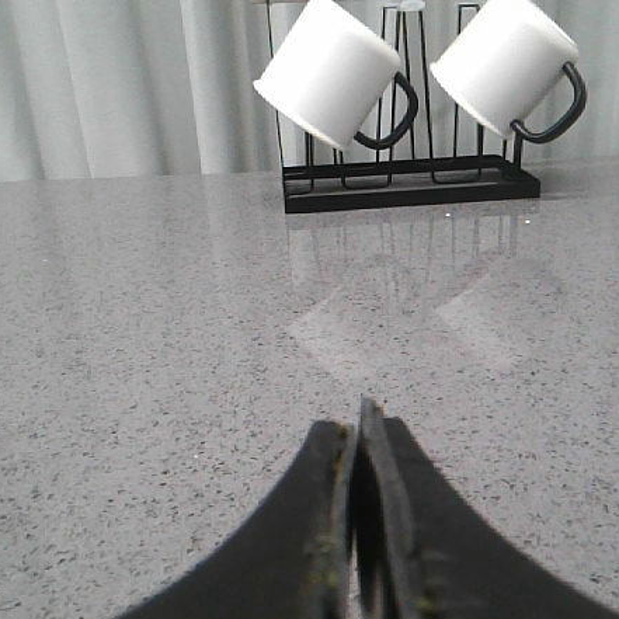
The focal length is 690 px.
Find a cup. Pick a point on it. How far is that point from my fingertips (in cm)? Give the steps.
Where the fingertips would meet: at (352, 505), depth ≈ 11.6 cm
Cup: at (330, 70), depth ≈ 51.4 cm
Ahead = object depth − fingertip depth = 51.4 − 11.6 = 39.8 cm
Right of the fingertips ≈ -1.7 cm
Down from the fingertips ≈ -20.9 cm
Total distance = √(ahead² + right² + down²) = √(39.8² + (-1.7)² + (-20.9)²) = 45.0 cm
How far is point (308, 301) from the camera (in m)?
0.413
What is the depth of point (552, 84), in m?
0.556
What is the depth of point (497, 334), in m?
0.361
